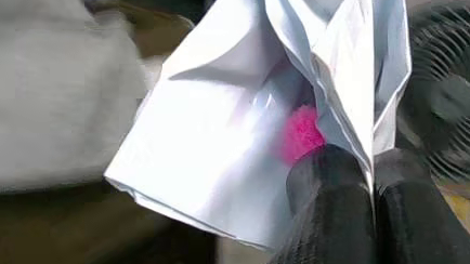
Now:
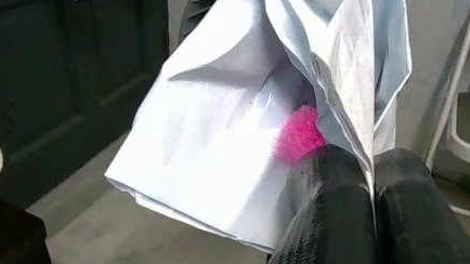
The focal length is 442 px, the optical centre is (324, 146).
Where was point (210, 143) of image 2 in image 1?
moved
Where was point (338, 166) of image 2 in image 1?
on the gripper
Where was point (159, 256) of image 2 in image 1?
[264, 255]
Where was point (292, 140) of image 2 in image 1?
moved
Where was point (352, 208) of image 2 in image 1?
on the gripper
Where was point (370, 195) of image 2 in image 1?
on the gripper
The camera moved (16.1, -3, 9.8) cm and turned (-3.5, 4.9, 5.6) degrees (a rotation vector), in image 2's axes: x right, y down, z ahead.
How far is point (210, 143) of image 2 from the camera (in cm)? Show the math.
Same point in image 1: it moved, so can't triangulate
Estimated depth: about 10.5 cm
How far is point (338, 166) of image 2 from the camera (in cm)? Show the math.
Same point in image 1: it moves with the camera, so can't triangulate
Estimated depth: about 8.6 cm
